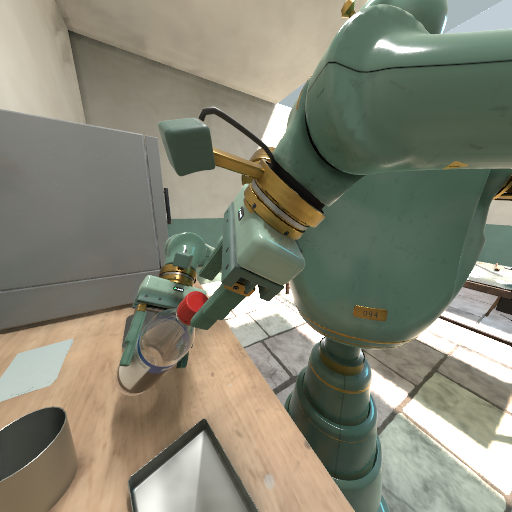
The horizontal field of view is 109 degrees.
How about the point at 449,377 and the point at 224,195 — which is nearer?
the point at 449,377

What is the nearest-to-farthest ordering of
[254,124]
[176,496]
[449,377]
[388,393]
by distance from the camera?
[176,496]
[388,393]
[449,377]
[254,124]

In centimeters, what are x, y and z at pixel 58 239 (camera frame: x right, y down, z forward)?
(-57.5, -4.8, 53.4)

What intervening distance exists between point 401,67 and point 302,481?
440mm

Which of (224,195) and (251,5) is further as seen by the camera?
(224,195)

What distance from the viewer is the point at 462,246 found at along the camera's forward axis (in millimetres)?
326

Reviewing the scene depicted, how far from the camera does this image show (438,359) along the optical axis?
5.200ft

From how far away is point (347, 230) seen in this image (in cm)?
36.0

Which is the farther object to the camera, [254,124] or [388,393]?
[254,124]

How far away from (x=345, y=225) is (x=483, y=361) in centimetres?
235.8

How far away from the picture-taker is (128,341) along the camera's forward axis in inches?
10.34

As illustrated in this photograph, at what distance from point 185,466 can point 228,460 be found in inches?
2.66

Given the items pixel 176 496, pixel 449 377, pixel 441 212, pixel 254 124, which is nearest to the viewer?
pixel 176 496

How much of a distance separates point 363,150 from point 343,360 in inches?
22.45

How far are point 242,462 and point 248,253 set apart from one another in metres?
0.347

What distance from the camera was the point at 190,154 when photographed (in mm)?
101

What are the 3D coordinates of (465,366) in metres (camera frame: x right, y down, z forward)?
(1.737, 0.916, 1.519)

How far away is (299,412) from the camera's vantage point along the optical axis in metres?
0.572

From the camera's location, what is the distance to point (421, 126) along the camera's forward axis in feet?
0.312

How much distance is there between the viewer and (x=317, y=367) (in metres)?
0.536

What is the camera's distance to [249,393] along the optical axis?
1.229ft

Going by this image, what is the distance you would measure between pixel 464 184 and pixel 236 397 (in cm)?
55.7

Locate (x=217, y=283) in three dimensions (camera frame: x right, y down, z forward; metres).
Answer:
(-0.635, 0.454, 3.023)
